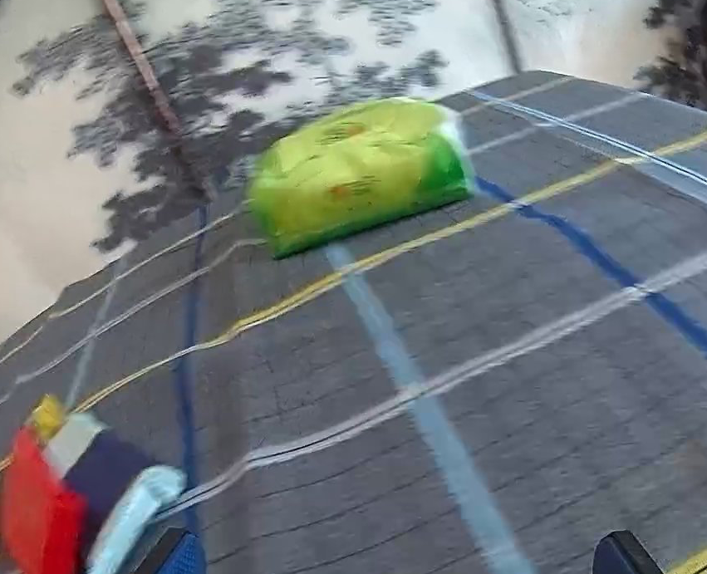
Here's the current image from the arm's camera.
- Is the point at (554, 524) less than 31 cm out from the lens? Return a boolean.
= true
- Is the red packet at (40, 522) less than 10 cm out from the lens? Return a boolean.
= false
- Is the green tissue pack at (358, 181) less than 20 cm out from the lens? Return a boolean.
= false
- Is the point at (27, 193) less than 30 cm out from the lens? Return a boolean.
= false
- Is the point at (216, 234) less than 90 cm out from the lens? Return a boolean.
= true
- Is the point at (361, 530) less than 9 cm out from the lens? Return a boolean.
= false
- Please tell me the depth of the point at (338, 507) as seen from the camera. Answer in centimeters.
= 16
